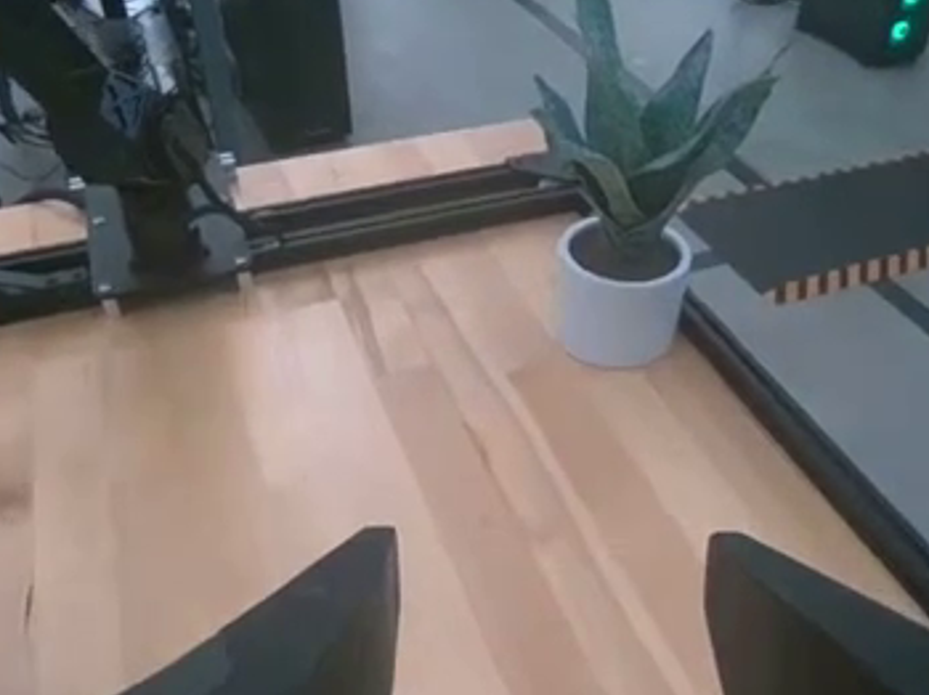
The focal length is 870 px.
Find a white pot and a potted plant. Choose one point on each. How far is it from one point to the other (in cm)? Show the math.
White pot: at (619, 316), depth: about 62.0 cm
Potted plant: at (635, 149), depth: about 54.8 cm
Difference in the image plane: about 9.7 cm
Depth difference = 62.0 - 54.8 = 7.2 cm
Straight-line distance = sqrt(difference in the image plane^2 + depth difference^2) = sqrt(9.7^2 + 7.2^2) = 12.1 cm
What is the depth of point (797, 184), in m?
2.649
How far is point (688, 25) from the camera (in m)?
3.617
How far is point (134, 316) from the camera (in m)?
0.696
